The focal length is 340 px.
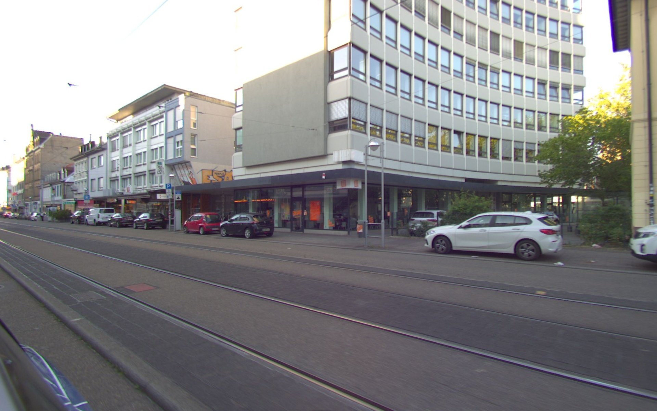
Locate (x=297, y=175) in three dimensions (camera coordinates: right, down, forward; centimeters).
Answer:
(-153, -166, 2044)

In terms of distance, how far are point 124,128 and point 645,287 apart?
5101 centimetres

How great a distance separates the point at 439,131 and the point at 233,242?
18524 mm

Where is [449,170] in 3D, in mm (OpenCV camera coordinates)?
(10356, -2684, 28055)

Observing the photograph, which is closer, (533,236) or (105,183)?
(533,236)

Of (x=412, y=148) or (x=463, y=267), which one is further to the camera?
(x=412, y=148)

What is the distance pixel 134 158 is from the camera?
42.6m

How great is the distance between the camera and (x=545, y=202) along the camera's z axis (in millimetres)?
35189

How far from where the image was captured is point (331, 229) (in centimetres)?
2167

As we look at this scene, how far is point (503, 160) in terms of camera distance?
3238 cm

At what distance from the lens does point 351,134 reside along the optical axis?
20.3 metres

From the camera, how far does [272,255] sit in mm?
12114

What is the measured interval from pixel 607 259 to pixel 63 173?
3344 inches

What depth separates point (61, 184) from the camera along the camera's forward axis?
65.6 m

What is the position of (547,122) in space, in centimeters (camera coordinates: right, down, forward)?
(2297, -816, 3495)

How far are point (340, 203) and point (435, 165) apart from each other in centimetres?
829

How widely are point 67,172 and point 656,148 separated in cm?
8320

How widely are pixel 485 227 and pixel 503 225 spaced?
0.77 meters

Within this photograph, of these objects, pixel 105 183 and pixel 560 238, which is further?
pixel 105 183

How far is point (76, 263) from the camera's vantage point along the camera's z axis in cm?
946

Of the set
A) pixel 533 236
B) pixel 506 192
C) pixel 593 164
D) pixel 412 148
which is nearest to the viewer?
pixel 533 236

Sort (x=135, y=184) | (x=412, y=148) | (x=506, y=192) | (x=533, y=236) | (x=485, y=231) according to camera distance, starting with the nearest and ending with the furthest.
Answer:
(x=533, y=236) < (x=485, y=231) < (x=412, y=148) < (x=506, y=192) < (x=135, y=184)

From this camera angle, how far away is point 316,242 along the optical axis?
1743 centimetres
